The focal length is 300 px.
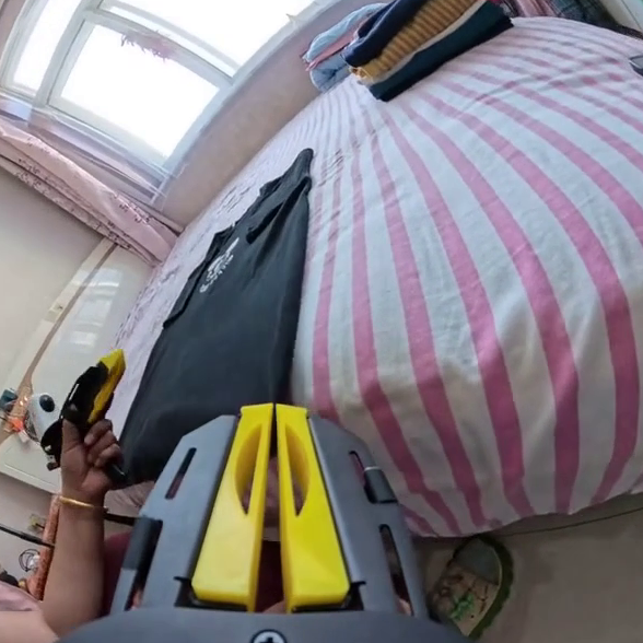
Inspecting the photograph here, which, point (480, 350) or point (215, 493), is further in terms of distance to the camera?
point (480, 350)

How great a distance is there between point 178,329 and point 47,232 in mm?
1845

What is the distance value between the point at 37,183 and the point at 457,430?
248.3 cm

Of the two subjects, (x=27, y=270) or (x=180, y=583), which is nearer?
(x=180, y=583)

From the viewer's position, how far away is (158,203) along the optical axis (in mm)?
1801

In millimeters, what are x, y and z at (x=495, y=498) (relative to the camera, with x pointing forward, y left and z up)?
(133, -99, -87)

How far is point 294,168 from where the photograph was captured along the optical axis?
0.552 m

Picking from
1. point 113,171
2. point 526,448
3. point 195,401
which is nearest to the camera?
point 526,448

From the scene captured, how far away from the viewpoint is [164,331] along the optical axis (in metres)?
0.640

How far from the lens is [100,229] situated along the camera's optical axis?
5.519 feet

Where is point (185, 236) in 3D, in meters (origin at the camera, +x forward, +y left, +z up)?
(1.666, 0.761, 0.526)

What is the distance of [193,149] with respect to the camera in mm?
1570

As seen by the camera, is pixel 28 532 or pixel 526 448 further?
pixel 28 532

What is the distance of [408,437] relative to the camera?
147 millimetres

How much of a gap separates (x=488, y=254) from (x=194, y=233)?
58.61 inches

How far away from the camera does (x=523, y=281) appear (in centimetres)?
12.5

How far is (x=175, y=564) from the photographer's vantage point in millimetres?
45

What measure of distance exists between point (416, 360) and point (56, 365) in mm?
1717

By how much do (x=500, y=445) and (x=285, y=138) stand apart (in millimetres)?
1180

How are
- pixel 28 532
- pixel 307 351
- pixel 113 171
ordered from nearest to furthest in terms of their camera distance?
pixel 307 351
pixel 28 532
pixel 113 171

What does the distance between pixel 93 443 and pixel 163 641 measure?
1.176 feet

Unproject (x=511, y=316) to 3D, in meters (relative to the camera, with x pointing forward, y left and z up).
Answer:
(0.123, -0.082, 0.006)

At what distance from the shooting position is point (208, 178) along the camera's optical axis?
1.713m
